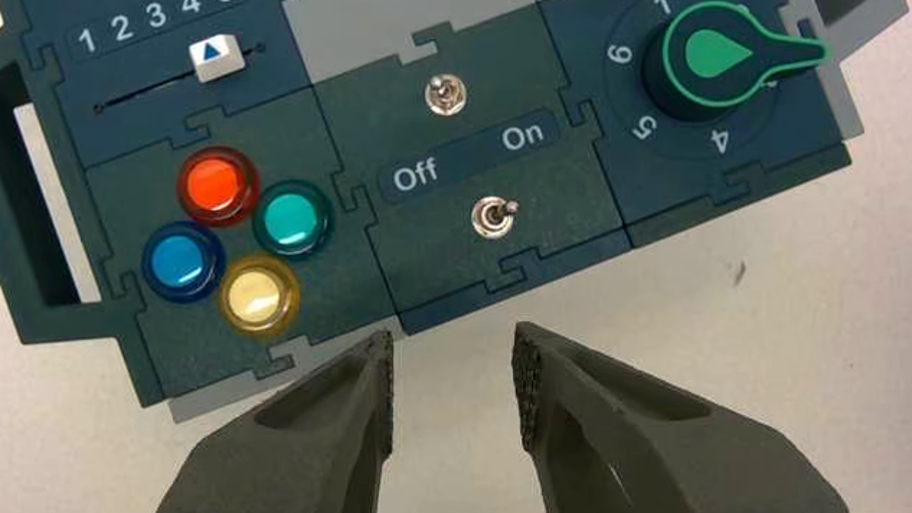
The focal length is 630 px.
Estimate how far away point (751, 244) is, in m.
0.34
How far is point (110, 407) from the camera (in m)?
0.34
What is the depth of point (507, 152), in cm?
25.0
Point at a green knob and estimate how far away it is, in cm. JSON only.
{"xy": [719, 54], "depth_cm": 23.8}
